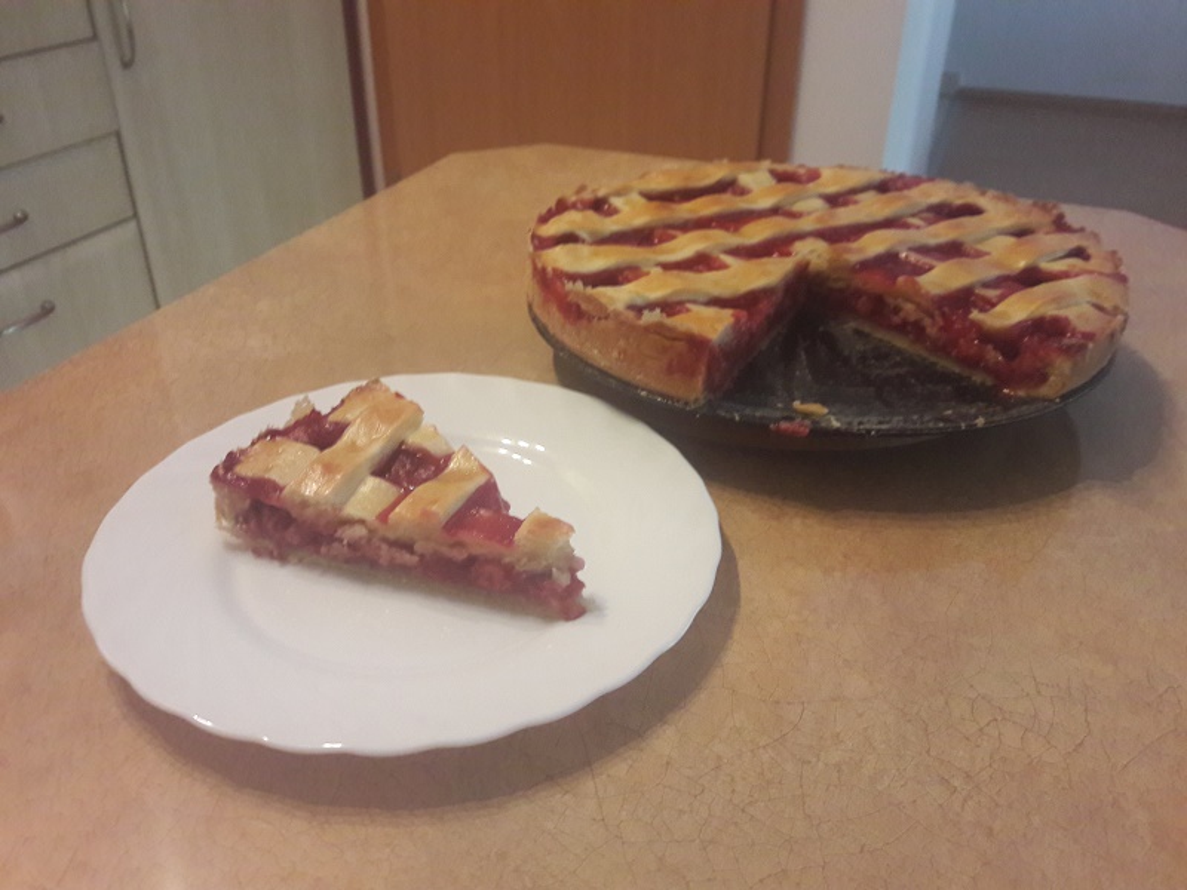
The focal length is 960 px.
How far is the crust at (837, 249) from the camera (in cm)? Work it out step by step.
Edge pixels: (530, 290), (1128, 279)
Physical span ≈ 27.6 cm
Apparent span = sqrt((1128 - 530)^2 + (290 - 279)^2) = 598 px
Depth = focal length * physical span / apparent span = 960 * 27.6 / 598 = 44.3 cm
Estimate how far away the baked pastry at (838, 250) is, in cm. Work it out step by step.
Edge pixels: (528, 288), (1127, 277)
Physical span ≈ 27.6 cm
Apparent span = sqrt((1127 - 528)^2 + (288 - 277)^2) = 599 px
Depth = focal length * physical span / apparent span = 960 * 27.6 / 599 = 44.2 cm
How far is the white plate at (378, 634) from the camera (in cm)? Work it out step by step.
Edge pixels: (88, 631), (712, 502)
Physical span ≈ 21.3 cm
Apparent span = sqrt((712 - 88)^2 + (631 - 502)^2) = 637 px
Depth = focal length * physical span / apparent span = 960 * 21.3 / 637 = 32.1 cm
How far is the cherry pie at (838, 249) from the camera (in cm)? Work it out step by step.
Edge pixels: (531, 282), (1127, 282)
Physical span ≈ 27.5 cm
Apparent span = 1127 - 531 = 596 px
Depth = focal length * physical span / apparent span = 960 * 27.5 / 596 = 44.3 cm
